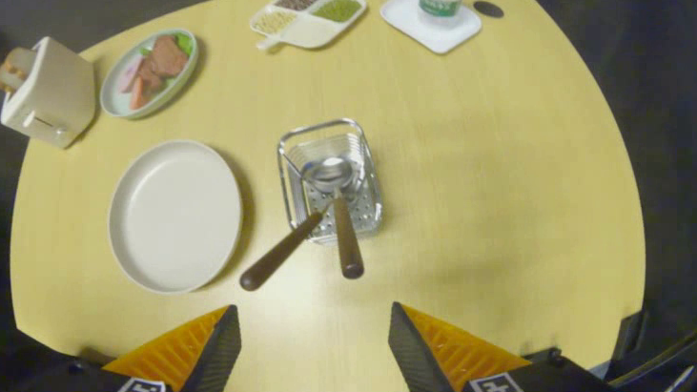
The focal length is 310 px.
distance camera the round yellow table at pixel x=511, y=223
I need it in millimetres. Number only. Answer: 326
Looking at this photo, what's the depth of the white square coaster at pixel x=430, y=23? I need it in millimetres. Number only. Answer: 414
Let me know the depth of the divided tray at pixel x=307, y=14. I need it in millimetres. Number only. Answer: 443
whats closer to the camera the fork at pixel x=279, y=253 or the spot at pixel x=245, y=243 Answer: fork at pixel x=279, y=253
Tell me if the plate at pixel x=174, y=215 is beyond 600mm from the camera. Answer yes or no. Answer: no
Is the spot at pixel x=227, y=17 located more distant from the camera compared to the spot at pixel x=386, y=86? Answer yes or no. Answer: yes
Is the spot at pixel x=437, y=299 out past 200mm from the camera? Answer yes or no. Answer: yes
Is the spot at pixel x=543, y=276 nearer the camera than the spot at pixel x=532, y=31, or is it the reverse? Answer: spot at pixel x=543, y=276
